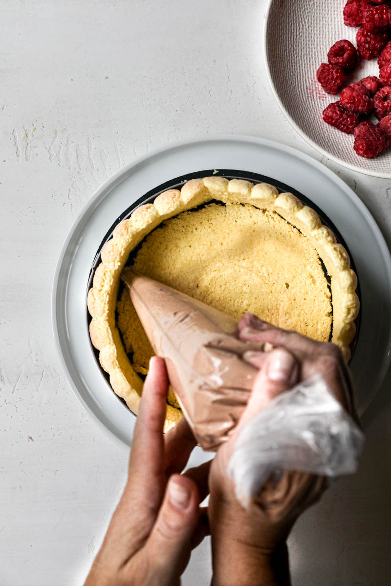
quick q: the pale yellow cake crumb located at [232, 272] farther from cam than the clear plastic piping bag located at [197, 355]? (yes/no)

yes

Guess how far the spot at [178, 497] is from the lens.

~412 millimetres

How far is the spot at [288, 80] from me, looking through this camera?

~656 millimetres

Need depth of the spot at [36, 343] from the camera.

~671 millimetres

